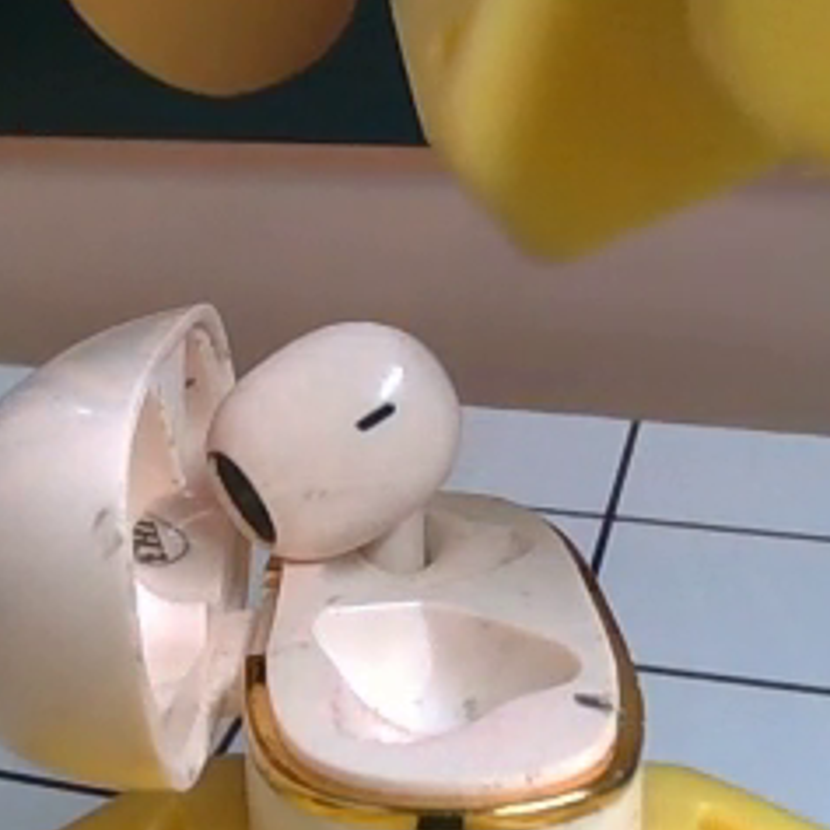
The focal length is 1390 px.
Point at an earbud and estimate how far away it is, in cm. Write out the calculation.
Pixel: (334, 436)
Edges: (213, 430), (453, 453)
Span in pixels = sqrt((453 - 213)^2 + (453 - 430)^2) = 241 px
Actual span: about 1.7 cm
Depth = focal length * actual span / span in pixels = 1390 * 1.7 / 241 = 9.8 cm
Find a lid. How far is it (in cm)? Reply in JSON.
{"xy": [85, 558], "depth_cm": 7.8}
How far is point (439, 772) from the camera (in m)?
0.068
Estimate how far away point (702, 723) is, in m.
0.447
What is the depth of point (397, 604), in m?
0.086
